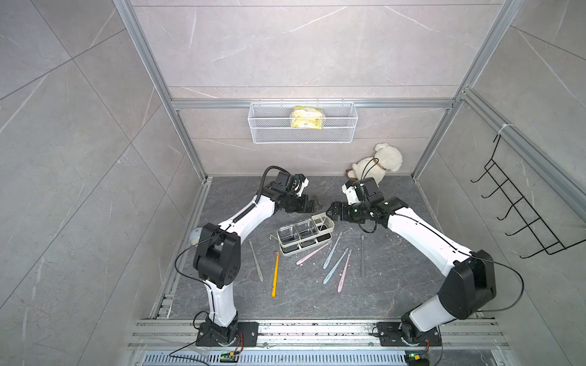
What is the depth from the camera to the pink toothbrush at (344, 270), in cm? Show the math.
Edges: (338, 291), (350, 249)
Actual size ~ 17.8 cm
Size in pixels = sqrt((350 - 338)**2 + (291 - 249)**2) = 44 px
Focal length ~ 220 px
Distance = focal length * actual size / size in pixels = 220 * 17.8 / 44 = 89.0 cm
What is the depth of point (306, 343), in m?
0.744
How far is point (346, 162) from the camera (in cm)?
120.4
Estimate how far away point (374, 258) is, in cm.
93.3
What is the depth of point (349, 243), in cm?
97.2
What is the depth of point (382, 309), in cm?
80.8
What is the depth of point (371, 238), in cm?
98.8
